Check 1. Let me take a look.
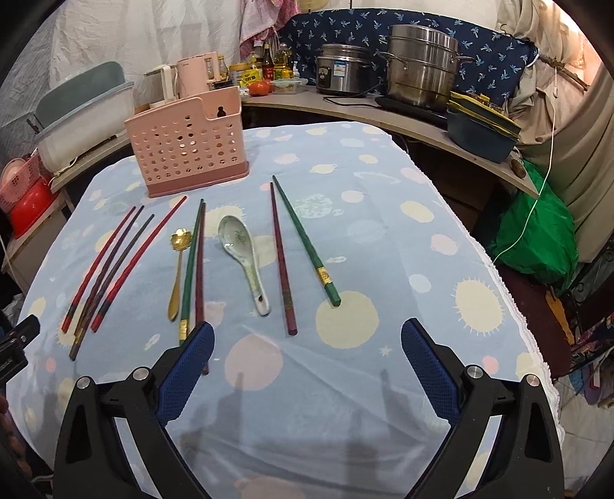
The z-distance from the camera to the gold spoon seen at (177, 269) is 9.2 inches.
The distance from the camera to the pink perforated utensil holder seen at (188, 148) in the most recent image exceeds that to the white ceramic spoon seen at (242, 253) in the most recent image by 2.1 inches.
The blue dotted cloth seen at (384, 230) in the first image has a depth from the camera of 10.3 inches.
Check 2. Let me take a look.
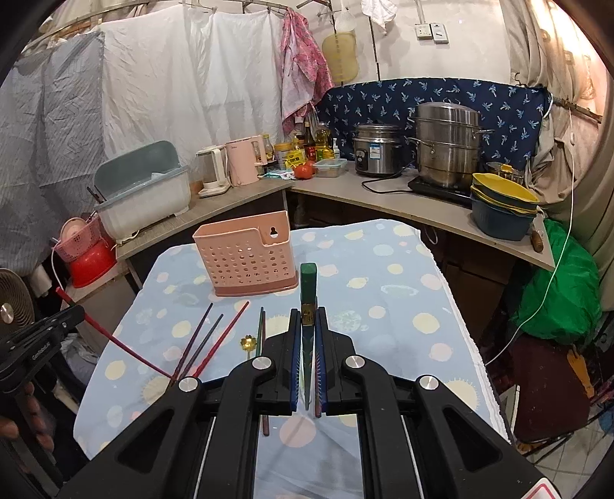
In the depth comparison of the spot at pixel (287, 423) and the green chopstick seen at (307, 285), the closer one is the green chopstick seen at (307, 285).
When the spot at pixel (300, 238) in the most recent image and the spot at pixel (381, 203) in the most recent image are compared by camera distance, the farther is the spot at pixel (381, 203) in the most recent image.
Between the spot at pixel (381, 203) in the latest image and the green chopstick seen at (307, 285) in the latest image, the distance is 29.9 inches.
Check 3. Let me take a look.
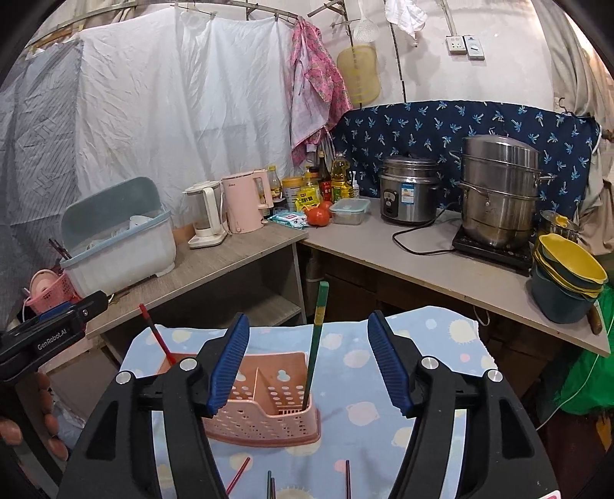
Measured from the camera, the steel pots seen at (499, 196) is 19.0 inches away.
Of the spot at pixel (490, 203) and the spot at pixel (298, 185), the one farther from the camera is the spot at pixel (298, 185).
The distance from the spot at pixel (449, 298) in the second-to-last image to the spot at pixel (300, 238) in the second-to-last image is 16.1 inches.
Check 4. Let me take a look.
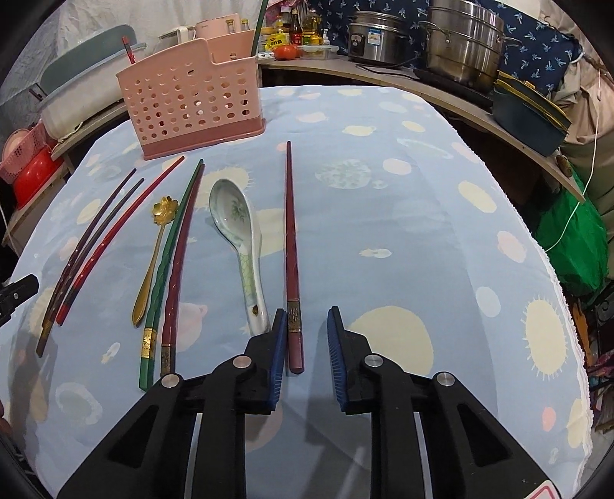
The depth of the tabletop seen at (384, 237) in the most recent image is 6.3 inches.
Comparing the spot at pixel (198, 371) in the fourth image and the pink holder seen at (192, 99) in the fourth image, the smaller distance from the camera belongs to the spot at pixel (198, 371) in the fourth image.
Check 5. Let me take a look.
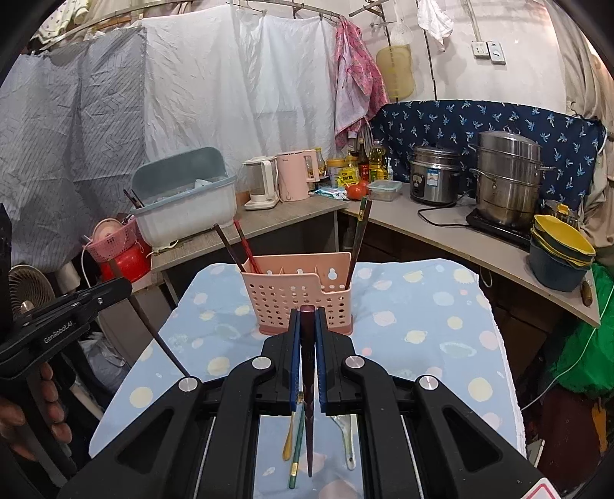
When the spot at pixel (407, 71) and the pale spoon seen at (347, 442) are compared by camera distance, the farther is the spot at pixel (407, 71).
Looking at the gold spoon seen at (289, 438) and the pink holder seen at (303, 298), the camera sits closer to the gold spoon.
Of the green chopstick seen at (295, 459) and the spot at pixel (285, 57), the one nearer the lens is the green chopstick seen at (295, 459).
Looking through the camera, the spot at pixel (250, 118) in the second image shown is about 46.2 inches away.
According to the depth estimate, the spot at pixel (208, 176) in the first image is 13.4 inches from the camera.
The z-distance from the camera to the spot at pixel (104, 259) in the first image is 9.6 inches.
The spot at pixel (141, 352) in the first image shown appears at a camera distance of 6.5 inches.
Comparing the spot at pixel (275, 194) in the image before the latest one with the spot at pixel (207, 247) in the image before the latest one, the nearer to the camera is the spot at pixel (207, 247) in the image before the latest one.
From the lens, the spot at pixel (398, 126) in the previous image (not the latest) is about 10.8 inches away.
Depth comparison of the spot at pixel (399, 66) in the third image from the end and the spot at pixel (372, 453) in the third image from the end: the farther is the spot at pixel (399, 66) in the third image from the end.
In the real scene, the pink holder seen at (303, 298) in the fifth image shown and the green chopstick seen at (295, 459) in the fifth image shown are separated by 10.2 inches, point to point.
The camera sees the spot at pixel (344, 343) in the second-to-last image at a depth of 3.3 inches.
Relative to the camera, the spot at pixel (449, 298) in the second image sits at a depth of 15.8 inches.
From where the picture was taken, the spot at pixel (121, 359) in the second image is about 13.5 inches away.
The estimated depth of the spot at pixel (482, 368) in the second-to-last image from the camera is 3.9 inches.
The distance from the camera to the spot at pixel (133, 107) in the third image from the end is 22.6 inches.
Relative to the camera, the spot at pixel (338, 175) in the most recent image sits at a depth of 47.8 inches.
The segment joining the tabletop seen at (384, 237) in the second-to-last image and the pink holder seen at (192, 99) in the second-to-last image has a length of 10.5 inches.
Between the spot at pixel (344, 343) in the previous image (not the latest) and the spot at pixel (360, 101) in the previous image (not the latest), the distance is 15.8 inches.
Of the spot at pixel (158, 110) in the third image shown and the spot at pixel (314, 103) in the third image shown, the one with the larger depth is the spot at pixel (314, 103) in the third image shown.
